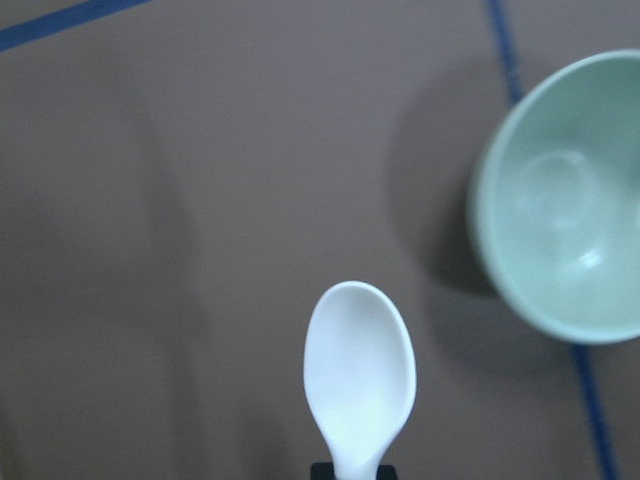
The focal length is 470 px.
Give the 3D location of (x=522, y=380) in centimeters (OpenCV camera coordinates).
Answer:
(12.2, 8.4, 28.0)

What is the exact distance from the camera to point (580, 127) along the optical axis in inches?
9.64

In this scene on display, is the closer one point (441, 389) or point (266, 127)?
point (266, 127)

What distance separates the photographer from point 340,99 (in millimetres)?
255

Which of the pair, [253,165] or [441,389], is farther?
[441,389]

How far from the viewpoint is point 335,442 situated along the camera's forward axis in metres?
0.14

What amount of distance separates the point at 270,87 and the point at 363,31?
0.06 meters

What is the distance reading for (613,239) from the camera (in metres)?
0.26

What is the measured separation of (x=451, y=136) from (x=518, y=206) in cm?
5.4

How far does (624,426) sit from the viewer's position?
28.8 cm

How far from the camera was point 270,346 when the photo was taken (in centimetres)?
26.3

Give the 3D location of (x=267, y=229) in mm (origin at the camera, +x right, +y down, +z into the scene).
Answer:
(-29, -6, 258)

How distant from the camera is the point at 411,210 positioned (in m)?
0.26

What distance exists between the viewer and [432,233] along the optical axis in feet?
0.88

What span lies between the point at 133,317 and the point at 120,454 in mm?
80

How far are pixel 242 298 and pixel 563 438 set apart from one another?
0.21m

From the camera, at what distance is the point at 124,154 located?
247mm

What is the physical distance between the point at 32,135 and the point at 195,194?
8.8 cm

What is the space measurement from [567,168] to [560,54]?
66 millimetres

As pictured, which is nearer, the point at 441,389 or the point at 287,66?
the point at 287,66

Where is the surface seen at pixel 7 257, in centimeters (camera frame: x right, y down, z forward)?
(-16.6, 0.9, 24.7)
